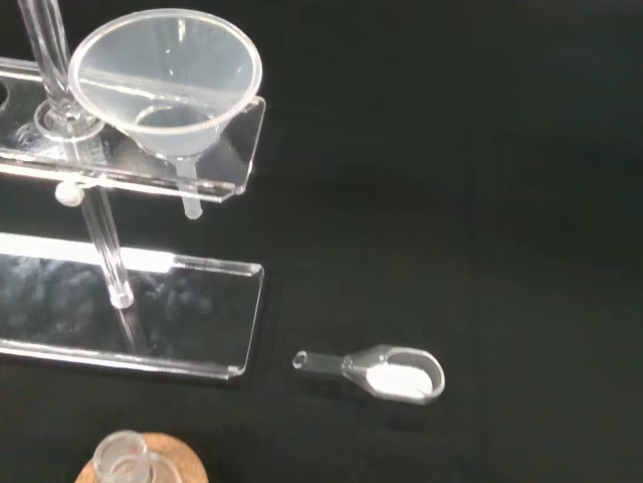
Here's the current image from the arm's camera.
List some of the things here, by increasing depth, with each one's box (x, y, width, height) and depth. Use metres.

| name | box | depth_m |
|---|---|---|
| clear glass tube | [19, 0, 115, 308] | 0.281 |
| clear glass flask | [92, 431, 90, 52] | 0.315 |
| clear plastic funnel | [69, 9, 193, 161] | 0.328 |
| round cork coaster | [75, 433, 133, 50] | 0.362 |
| white powder | [366, 363, 67, 36] | 0.432 |
| clear glass scoop | [292, 345, 153, 60] | 0.434 |
| clear acrylic rack | [0, 0, 265, 379] | 0.459 |

